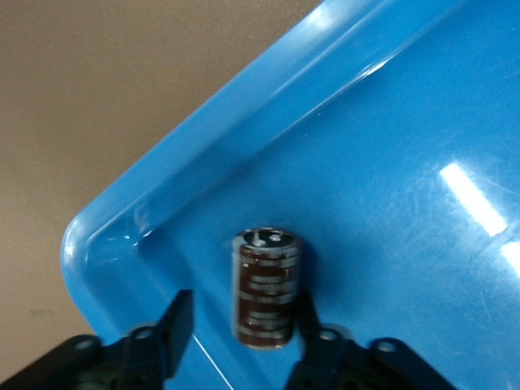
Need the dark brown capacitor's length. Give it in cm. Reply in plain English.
around 5.1 cm
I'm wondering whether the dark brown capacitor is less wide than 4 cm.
yep
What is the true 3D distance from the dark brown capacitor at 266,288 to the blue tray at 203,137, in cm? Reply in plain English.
Just about 6.3 cm.
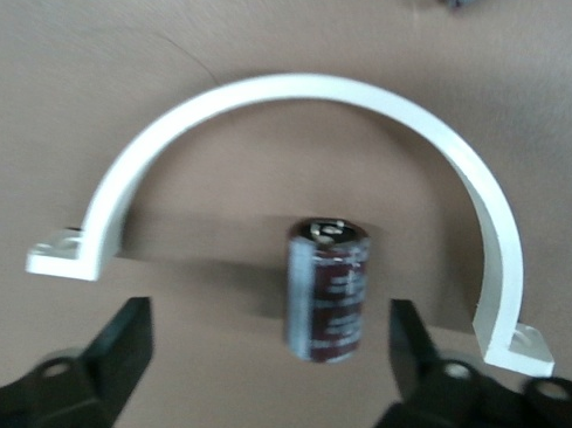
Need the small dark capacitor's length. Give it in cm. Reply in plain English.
around 5.3 cm
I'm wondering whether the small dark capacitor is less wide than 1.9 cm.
nope
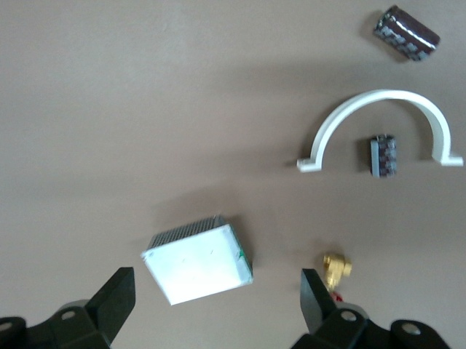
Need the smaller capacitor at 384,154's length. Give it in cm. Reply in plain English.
around 5.3 cm
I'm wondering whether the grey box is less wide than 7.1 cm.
nope
